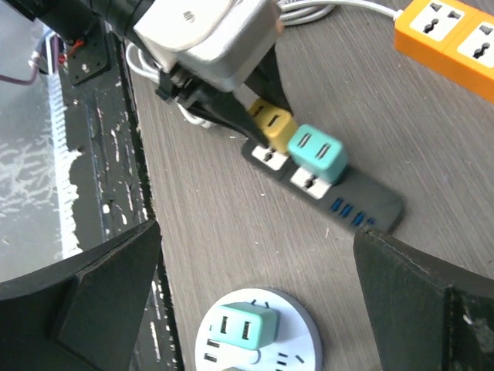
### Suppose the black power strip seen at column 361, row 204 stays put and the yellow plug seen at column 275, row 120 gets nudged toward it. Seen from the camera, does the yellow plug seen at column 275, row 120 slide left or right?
right

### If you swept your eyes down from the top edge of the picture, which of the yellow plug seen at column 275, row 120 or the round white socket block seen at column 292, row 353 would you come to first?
the yellow plug

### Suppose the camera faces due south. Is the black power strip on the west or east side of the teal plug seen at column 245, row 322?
west

